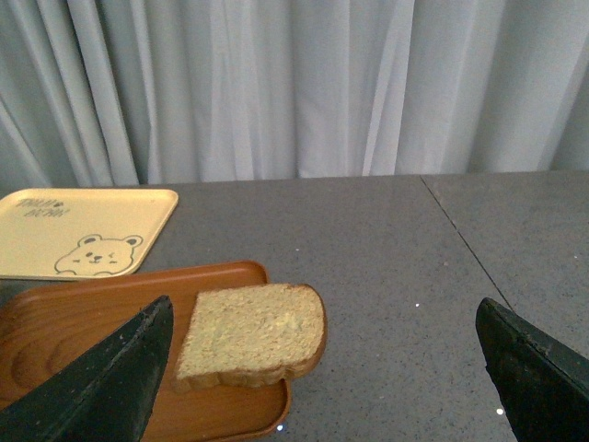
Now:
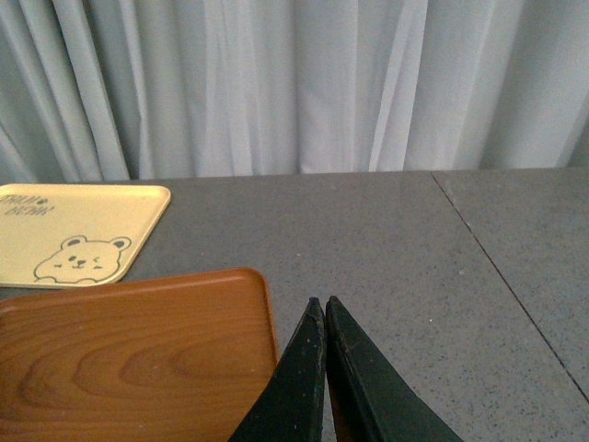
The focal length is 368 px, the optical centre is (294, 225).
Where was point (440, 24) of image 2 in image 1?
[424, 40]
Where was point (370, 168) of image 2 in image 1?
[363, 173]
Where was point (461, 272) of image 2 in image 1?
[446, 263]
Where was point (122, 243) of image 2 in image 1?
[135, 241]
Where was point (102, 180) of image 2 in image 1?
[113, 185]
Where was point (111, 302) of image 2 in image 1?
[127, 292]
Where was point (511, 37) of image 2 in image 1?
[490, 52]
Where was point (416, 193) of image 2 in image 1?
[406, 195]
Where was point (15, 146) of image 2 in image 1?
[33, 154]
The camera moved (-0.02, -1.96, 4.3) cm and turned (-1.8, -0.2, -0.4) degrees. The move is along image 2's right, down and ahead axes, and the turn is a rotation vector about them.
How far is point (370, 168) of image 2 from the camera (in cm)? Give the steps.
In image 1: (363, 173)
Lens distortion: small
With the camera's turn undone = (363, 173) rotated by (1.8, 0.2, 0.4) degrees = (365, 162)
Parallax in y = 162 − 168 = -6 px, too small to triangulate
Estimated depth ≈ 64.4 cm
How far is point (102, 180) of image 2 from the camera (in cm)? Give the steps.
In image 1: (113, 185)
Lens distortion: small
With the camera's turn undone = (113, 185) rotated by (1.8, 0.2, 0.4) degrees = (114, 172)
Parallax in x = 114 − 102 = 12 px
Pixels from centre = 114 − 294 = -180 px
Depth = (focal length × move right − pixels from centre × move ahead) / parallax = (368 × (-0.02) − (-180) × 4.3) / 12 = (-7.36 − (-774)) / 12 = 766.64 / 12 = 63.9 cm
